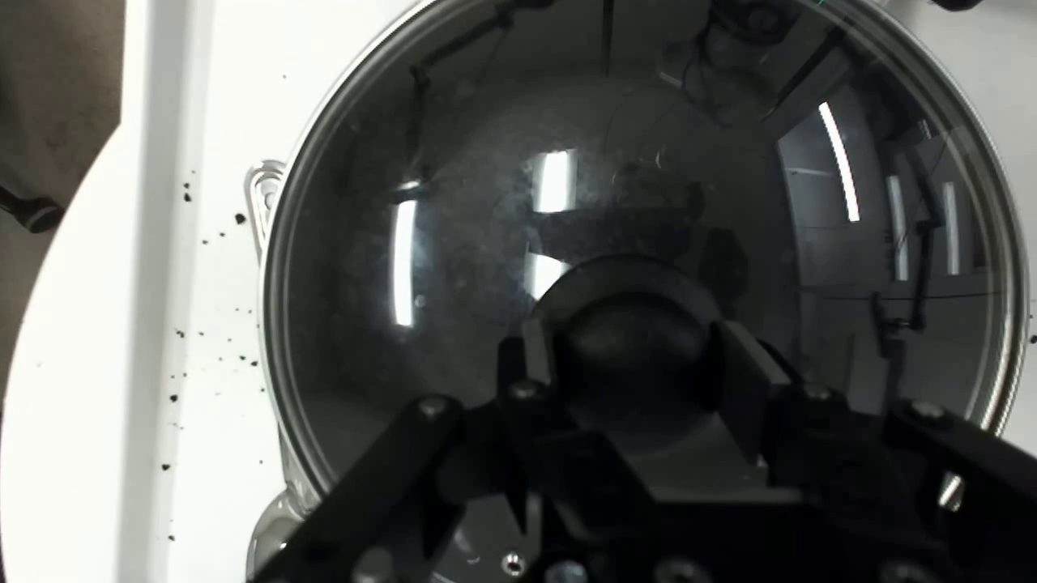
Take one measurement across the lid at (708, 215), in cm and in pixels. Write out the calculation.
Actual span ≈ 24.9 cm
Opposite edges: (266, 256), (1004, 188)
Span in the image = √((1004 - 266)² + (256 - 188)²) = 741 px
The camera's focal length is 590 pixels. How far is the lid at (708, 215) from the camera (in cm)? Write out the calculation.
Depth = focal length × actual span / span in the image = 590 × 24.9 / 741 = 19.8 cm
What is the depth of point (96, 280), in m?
0.366
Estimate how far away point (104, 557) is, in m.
0.382
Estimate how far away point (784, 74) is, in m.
0.199
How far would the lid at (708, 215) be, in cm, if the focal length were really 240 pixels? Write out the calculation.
Depth = focal length × actual span / span in the image = 240 × 24.9 / 741 = 8.1 cm
